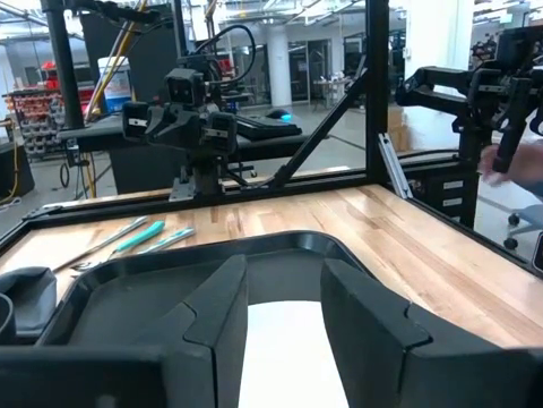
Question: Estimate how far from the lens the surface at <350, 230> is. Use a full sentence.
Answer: The surface at <350, 230> lies at roughly 57.7 cm from the camera.

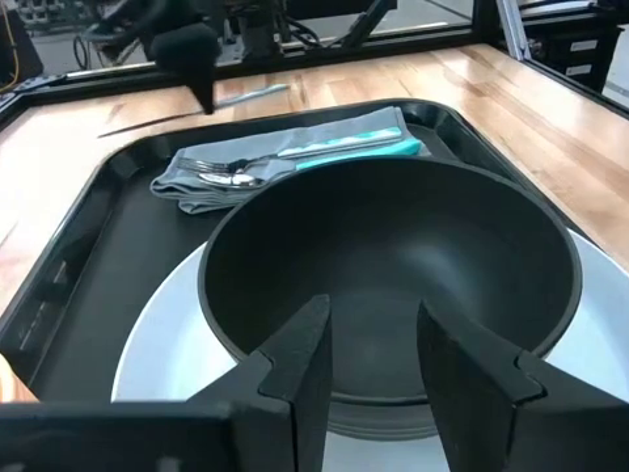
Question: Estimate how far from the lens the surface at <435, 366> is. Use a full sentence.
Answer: The surface at <435, 366> lies at roughly 8.8 cm from the camera.

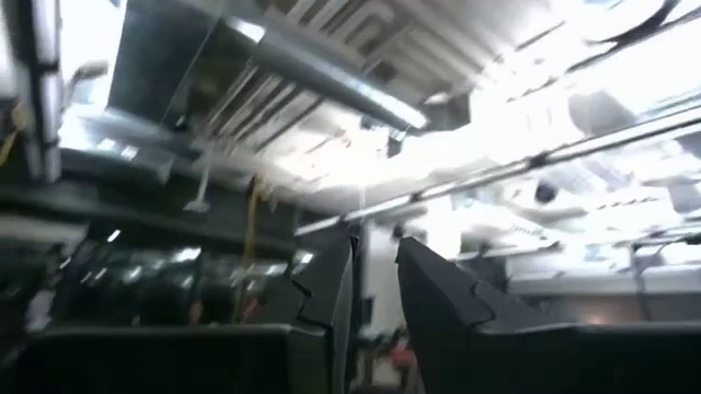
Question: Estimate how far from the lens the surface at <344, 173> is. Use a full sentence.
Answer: The surface at <344, 173> lies at roughly 414.2 cm from the camera.

